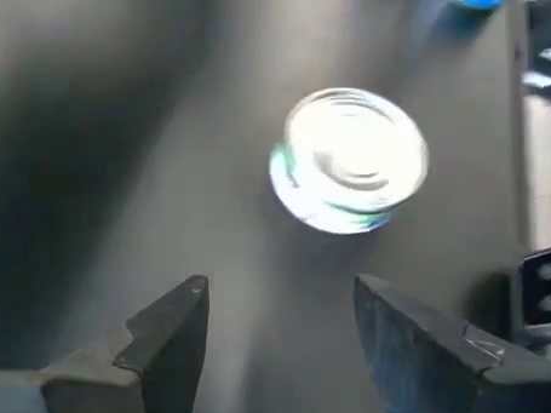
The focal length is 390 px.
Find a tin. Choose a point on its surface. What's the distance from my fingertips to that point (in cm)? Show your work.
Where the fingertips would meet: pixel (283, 290), depth ≈ 11.0 cm
Tin: pixel (351, 158), depth ≈ 20.8 cm
Forward = object depth − fingertip depth = 20.8 − 11.0 = 9.8 cm
Right of the fingertips ≈ 4.6 cm
Down from the fingertips ≈ -5.3 cm
Straight-line distance = √(forward² + right² + down²) = √(9.8² + 4.6² + (-5.3)²) = 12.1 cm
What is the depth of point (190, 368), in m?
0.085
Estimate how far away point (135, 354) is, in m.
0.062
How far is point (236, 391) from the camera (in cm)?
19.5
